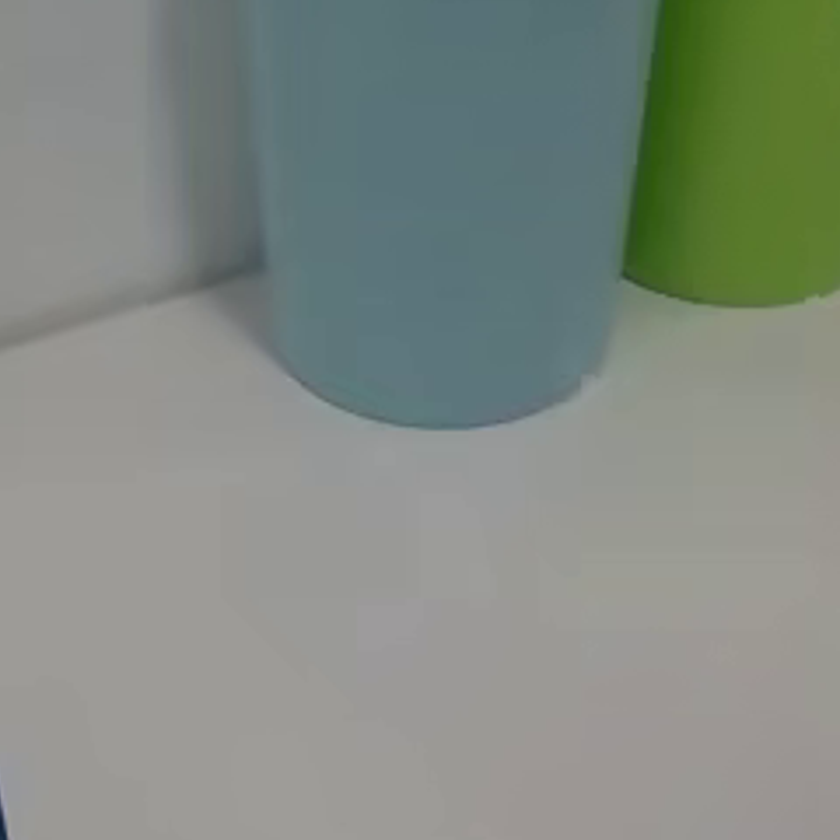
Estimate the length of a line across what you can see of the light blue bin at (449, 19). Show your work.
Physical size ≈ 14.4 cm
Edges: (250, 85), (642, 85)
Apparent size = 642 - 250 = 392 px
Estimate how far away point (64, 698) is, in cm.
43.9
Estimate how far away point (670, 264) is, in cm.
63.3
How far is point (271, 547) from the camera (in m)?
0.499
